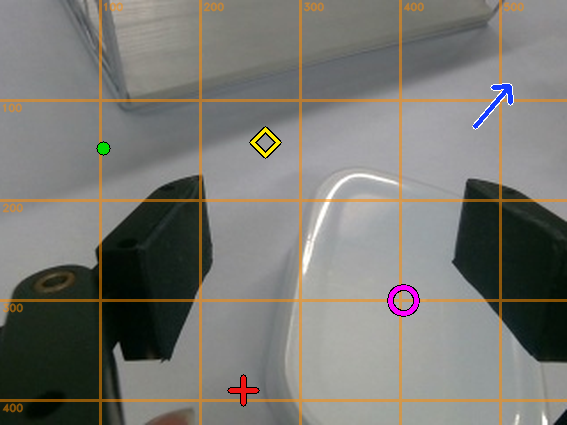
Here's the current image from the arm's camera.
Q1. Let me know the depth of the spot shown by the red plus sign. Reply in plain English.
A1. The spot shown by the red plus sign has a depth from the camera of 189 millimeters.

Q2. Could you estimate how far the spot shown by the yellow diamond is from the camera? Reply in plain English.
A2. Measured from the camera, the spot shown by the yellow diamond is 269 millimeters away.

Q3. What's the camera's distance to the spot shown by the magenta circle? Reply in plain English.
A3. The camera is separated from the spot shown by the magenta circle by 157 millimeters.

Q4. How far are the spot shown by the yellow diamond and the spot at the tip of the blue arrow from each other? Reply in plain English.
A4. A straight line from the spot shown by the yellow diamond to the spot at the tip of the blue arrow would be 270 millimeters long.

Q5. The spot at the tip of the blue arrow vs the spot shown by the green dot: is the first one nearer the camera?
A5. no

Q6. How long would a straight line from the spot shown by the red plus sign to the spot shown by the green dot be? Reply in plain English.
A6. The straight-line distance between the spot shown by the red plus sign and the spot shown by the green dot is 163 millimeters.

